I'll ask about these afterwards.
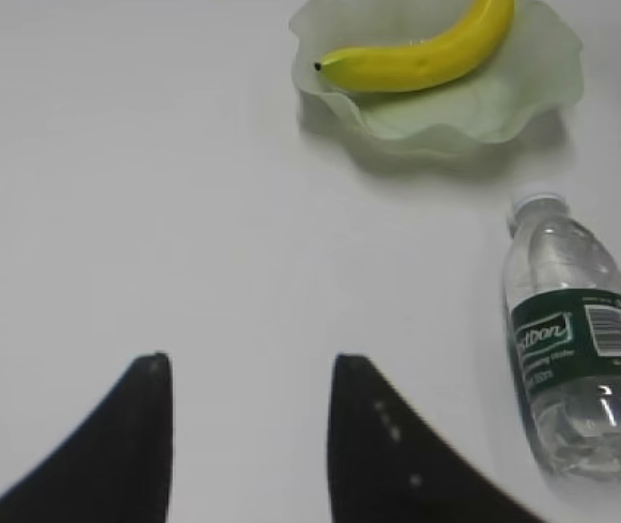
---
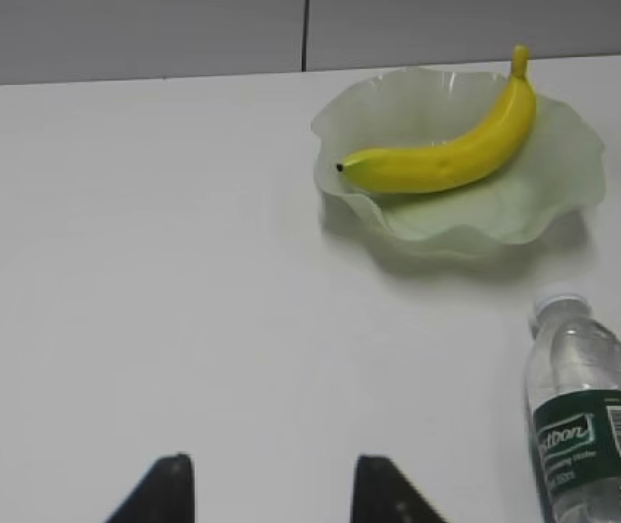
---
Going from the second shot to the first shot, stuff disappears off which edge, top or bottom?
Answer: top
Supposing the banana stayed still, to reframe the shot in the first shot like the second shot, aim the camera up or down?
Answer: up
